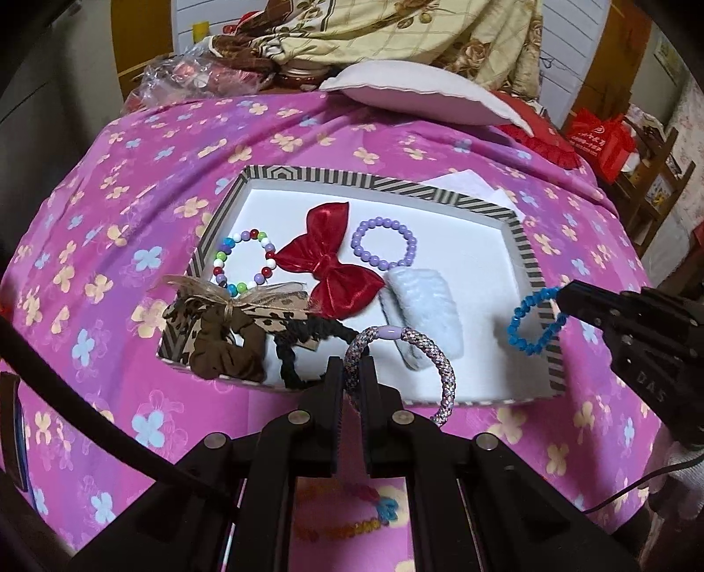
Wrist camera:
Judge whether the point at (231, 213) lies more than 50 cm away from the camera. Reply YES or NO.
NO
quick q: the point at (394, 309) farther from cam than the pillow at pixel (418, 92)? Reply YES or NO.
NO
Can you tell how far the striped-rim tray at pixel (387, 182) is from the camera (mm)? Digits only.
281
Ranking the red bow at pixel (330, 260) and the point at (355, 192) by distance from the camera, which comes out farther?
point at (355, 192)
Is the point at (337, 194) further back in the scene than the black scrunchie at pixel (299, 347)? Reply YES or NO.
YES
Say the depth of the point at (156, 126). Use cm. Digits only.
39.3
